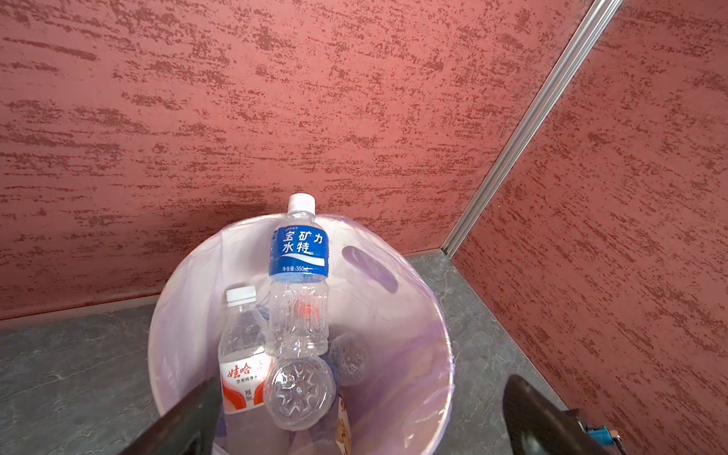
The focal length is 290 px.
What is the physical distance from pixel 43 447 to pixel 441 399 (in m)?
0.487

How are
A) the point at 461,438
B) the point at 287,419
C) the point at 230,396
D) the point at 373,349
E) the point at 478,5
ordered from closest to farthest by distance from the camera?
the point at 287,419 < the point at 230,396 < the point at 373,349 < the point at 478,5 < the point at 461,438

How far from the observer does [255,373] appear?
0.309 metres

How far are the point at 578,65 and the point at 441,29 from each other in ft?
1.292

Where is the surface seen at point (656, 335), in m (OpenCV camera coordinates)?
(0.566, 0.196, 0.559)

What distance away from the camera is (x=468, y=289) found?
2.700ft

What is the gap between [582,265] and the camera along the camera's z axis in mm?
655

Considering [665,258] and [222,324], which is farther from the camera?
[665,258]

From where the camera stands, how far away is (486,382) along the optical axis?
619 mm

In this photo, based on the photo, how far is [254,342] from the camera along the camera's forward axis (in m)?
0.326

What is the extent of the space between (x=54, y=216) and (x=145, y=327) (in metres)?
0.205

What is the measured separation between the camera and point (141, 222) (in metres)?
0.438

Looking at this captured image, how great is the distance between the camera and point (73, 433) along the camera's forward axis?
36.3 cm

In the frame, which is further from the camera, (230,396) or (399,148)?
(399,148)

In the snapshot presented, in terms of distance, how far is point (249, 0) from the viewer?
1.064 ft

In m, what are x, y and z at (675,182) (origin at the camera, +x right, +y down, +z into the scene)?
(0.564, -0.075, 0.524)

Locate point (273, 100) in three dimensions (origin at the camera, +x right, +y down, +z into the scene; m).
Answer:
(-0.129, -0.168, 0.406)

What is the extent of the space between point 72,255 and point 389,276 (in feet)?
1.551

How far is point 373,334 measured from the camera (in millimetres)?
399

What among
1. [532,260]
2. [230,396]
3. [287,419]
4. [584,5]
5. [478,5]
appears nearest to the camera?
[287,419]

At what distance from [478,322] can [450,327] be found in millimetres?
99

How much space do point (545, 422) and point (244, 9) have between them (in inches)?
16.51

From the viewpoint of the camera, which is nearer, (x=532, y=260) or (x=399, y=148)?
(x=399, y=148)
